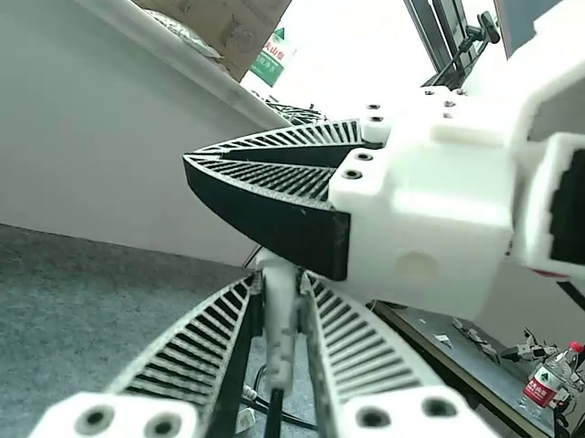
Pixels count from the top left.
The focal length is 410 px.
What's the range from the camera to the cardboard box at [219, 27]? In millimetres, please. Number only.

501

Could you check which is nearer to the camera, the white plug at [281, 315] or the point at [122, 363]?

white plug at [281, 315]

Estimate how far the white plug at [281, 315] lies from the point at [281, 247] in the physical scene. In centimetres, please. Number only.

2.3

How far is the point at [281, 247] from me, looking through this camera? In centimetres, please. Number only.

12.5

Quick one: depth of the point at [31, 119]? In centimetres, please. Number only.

41.7

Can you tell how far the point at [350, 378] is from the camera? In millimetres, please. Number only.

87

